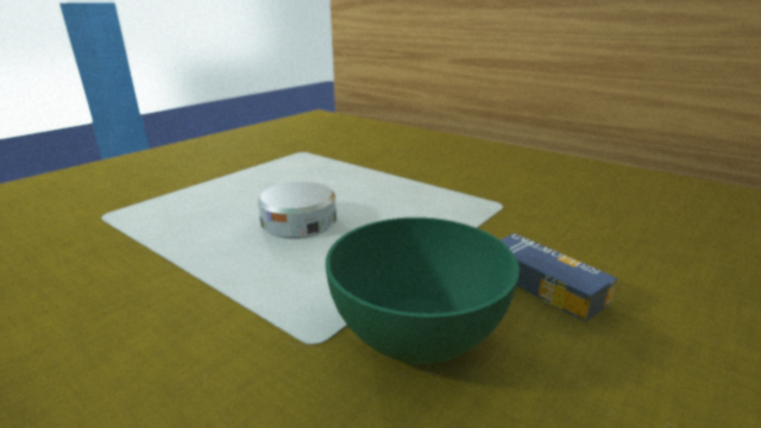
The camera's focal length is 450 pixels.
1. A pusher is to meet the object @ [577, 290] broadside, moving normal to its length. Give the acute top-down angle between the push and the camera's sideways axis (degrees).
38
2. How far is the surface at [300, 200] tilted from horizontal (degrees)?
0
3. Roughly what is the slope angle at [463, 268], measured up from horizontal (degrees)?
64
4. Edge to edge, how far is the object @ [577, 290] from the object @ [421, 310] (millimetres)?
49
